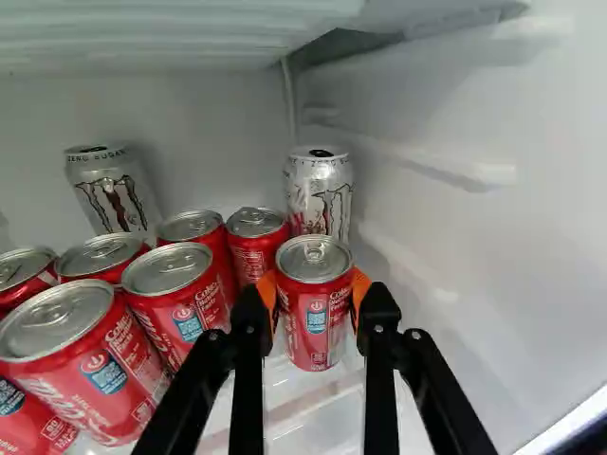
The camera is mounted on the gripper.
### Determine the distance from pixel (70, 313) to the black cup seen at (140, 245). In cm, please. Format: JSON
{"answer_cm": null}

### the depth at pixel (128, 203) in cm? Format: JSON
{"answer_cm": 23.3}

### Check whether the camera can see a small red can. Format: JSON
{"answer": true}

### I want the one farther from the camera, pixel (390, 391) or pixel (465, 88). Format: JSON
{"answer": "pixel (465, 88)"}

